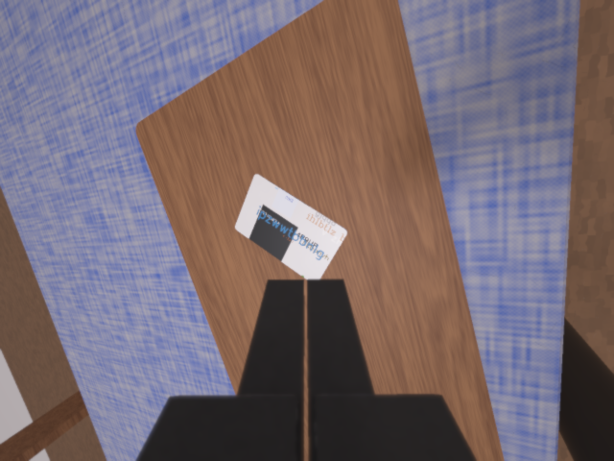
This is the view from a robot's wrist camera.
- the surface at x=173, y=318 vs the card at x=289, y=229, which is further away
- The surface at x=173, y=318
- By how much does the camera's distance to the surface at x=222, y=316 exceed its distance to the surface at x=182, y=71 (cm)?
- 5.2 centimetres
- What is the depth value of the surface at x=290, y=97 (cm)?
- 18.3 centimetres
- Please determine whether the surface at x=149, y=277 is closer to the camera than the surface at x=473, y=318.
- No
